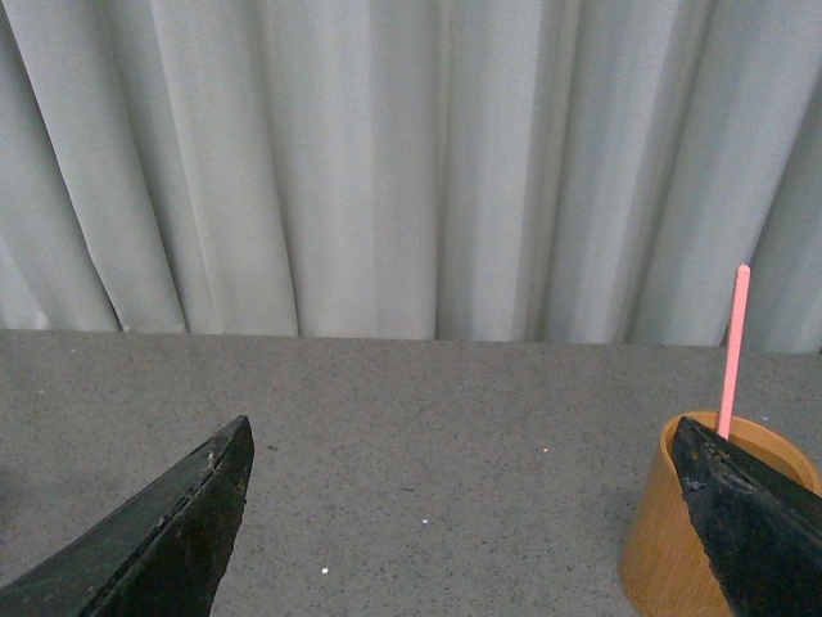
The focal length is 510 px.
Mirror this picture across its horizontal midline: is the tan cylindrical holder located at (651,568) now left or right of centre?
Right.
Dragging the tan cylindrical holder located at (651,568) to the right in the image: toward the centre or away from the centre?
Away from the centre.
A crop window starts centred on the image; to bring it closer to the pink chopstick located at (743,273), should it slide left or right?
Right.
